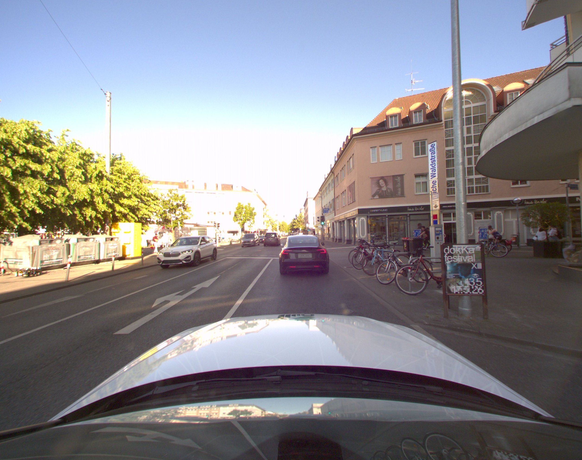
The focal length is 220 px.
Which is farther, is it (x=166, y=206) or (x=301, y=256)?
(x=166, y=206)

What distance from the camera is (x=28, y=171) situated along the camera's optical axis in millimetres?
9982

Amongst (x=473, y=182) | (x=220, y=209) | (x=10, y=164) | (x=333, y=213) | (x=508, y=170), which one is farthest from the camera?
(x=220, y=209)

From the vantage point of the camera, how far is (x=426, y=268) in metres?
5.29

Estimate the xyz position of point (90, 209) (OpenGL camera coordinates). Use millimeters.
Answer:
(-11330, 1123, -12781)

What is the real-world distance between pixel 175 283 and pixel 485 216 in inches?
1014

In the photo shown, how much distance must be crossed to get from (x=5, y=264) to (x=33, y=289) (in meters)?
4.61

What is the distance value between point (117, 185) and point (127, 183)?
1500 millimetres

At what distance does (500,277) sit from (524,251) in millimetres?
11082

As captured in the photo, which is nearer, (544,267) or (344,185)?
(544,267)

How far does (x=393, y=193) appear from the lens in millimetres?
21466

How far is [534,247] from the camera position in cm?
1130

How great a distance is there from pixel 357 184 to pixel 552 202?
13.7 m

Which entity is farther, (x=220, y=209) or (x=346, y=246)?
(x=220, y=209)

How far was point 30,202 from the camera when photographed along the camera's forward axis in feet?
32.9

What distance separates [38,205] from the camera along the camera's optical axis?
1031 cm

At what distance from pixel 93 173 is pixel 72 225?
3.09 meters

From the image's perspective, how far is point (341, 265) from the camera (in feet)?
33.0

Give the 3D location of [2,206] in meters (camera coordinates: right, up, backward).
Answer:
(-12.04, 0.95, -9.46)

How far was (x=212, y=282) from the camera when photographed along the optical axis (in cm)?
719

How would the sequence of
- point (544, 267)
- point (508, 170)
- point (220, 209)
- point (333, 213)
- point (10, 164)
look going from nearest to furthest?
point (544, 267) → point (508, 170) → point (10, 164) → point (333, 213) → point (220, 209)

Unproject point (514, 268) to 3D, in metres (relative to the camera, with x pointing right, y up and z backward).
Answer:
(7.82, -1.32, -7.78)

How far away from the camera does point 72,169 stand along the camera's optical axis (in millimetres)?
11690
